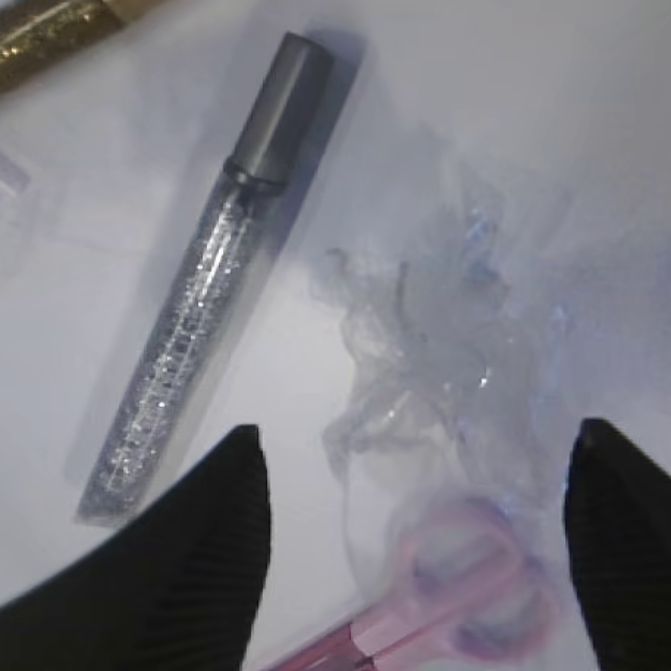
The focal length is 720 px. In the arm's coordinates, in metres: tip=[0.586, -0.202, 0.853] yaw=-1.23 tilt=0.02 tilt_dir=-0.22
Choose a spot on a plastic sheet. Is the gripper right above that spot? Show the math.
Plastic sheet: at (441, 347)
Going straight down, the gripper lands at: (407, 298)
Offset right in the picture: about 0.008 m
Offset up in the picture: about -0.012 m
Picture right, in the arm's axes = (cos(yaw), sin(yaw)) = (cos(-1.23), sin(-1.23)) = (0.334, -0.942)
Picture up, in the arm's axes = (-sin(yaw), cos(yaw)) = (0.942, 0.334)
Move = offset right * picture right + offset up * picture up = 0.008 * (0.334, -0.942) + (-0.012) * (0.942, 0.334) = (-0.009, -0.012) m
Goal = tip + move = (0.586, -0.202) + (-0.009, -0.012) = (0.577, -0.214) m
Length of the move = sqrt((-0.009)^2 + (-0.012)^2) = 0.015 m
Lined up (within 0.02 m)? 0.015 < 0.02, so yes
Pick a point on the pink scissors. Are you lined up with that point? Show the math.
Pink scissors: at (461, 605)
Going straight down, the gripper lands at: (407, 298)
Offset right in the picture: about 0.015 m
Offset up in the picture: about -0.087 m
Picture right, in the arm's axes = (cos(yaw), sin(yaw)) = (cos(-1.23), sin(-1.23)) = (0.334, -0.942)
Picture up, in the arm's axes = (-sin(yaw), cos(yaw)) = (0.942, 0.334)
Move = offset right * picture right + offset up * picture up = 0.015 * (0.334, -0.942) + (-0.087) * (0.942, 0.334) = (-0.077, -0.043) m
Goal = tip + move = (0.586, -0.202) + (-0.077, -0.043) = (0.509, -0.245) m
Length of the move = sqrt((-0.077)^2 + (-0.043)^2) = 0.088 m
Lined up (within 0.02 m)? 0.088 >= 0.02, so no
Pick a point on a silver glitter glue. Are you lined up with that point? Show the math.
Silver glitter glue: at (206, 295)
Going straight down, the gripper lands at: (407, 298)
Offset right in the picture: about -0.046 m
Offset up in the picture: about 0.006 m
Picture right, in the arm's axes = (cos(yaw), sin(yaw)) = (cos(-1.23), sin(-1.23)) = (0.334, -0.942)
Picture up, in the arm's axes = (-sin(yaw), cos(yaw)) = (0.942, 0.334)
Move = offset right * picture right + offset up * picture up = -0.046 * (0.334, -0.942) + 0.006 * (0.942, 0.334) = (-0.010, 0.045) m
Goal = tip + move = (0.586, -0.202) + (-0.010, 0.045) = (0.576, -0.157) m
Length of the move = sqrt((-0.010)^2 + 0.045^2) = 0.046 m
Lined up (within 0.02 m)? 0.046 >= 0.02, so no
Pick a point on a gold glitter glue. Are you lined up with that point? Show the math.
Gold glitter glue: at (52, 18)
Going straight down, the gripper lands at: (407, 298)
Offset right in the picture: about -0.071 m
Offset up in the picture: about 0.063 m
Picture right, in the arm's axes = (cos(yaw), sin(yaw)) = (cos(-1.23), sin(-1.23)) = (0.334, -0.942)
Picture up, in the arm's axes = (-sin(yaw), cos(yaw)) = (0.942, 0.334)
Move = offset right * picture right + offset up * picture up = -0.071 * (0.334, -0.942) + 0.063 * (0.942, 0.334) = (0.036, 0.088) m
Goal = tip + move = (0.586, -0.202) + (0.036, 0.088) = (0.622, -0.114) m
Length of the move = sqrt(0.036^2 + 0.088^2) = 0.095 m
Lined up (within 0.02 m)? 0.095 >= 0.02, so no
